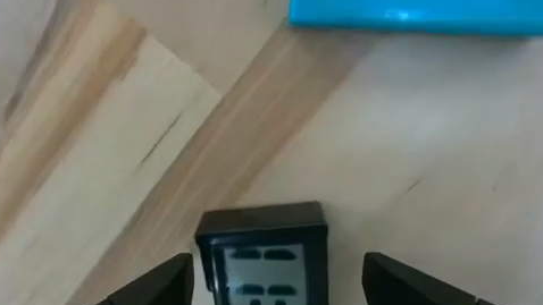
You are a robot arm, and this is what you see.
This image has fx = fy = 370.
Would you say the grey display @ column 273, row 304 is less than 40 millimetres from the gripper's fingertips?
yep
